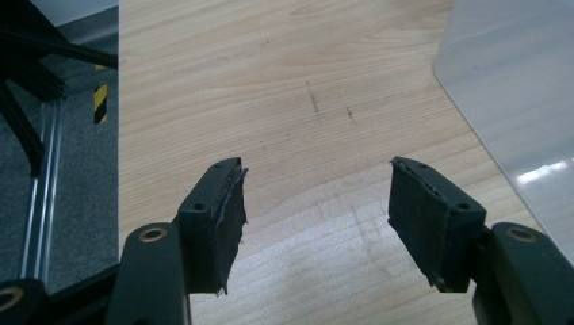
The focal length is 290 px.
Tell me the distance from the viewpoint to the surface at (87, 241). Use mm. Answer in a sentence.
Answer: From where the picture was taken, the surface at (87, 241) is about 869 millimetres away.
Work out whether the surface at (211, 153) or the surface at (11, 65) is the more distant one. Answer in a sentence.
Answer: Measured from the camera, the farther of the surface at (211, 153) and the surface at (11, 65) is the surface at (11, 65).
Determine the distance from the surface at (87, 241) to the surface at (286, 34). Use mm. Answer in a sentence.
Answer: The real-world distance between the surface at (87, 241) and the surface at (286, 34) is approximately 928 millimetres.
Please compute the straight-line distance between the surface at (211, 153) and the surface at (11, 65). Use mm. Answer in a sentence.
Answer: The Euclidean distance from the surface at (211, 153) to the surface at (11, 65) measures 1218 millimetres.
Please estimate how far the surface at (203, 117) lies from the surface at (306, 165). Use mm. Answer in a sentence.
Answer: The vector from the surface at (203, 117) to the surface at (306, 165) has a length of 90 millimetres.
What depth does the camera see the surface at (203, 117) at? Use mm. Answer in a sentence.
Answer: From the lens, the surface at (203, 117) is about 222 millimetres away.
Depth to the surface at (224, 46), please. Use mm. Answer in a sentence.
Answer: The range from the camera to the surface at (224, 46) is 253 millimetres.
